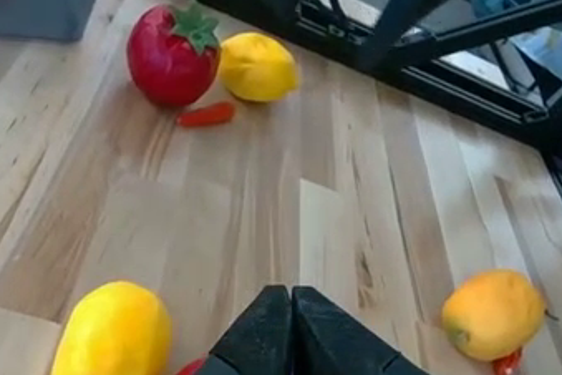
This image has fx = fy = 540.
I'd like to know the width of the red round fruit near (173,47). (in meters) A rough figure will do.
Close to 0.06 meters.

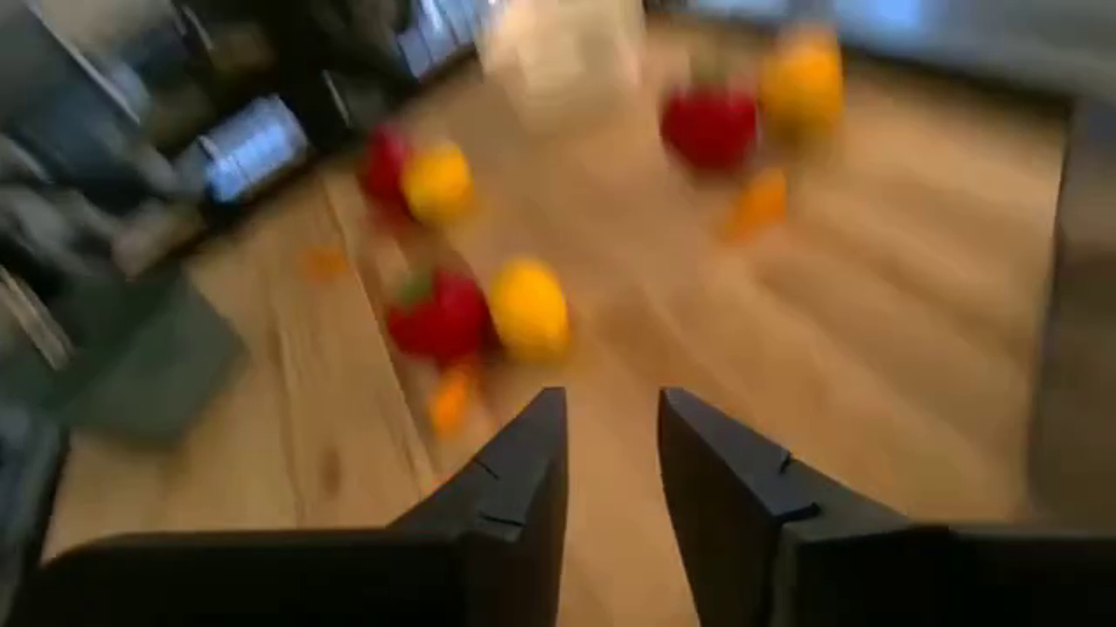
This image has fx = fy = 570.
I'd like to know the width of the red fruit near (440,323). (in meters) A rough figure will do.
Close to 0.06 meters.

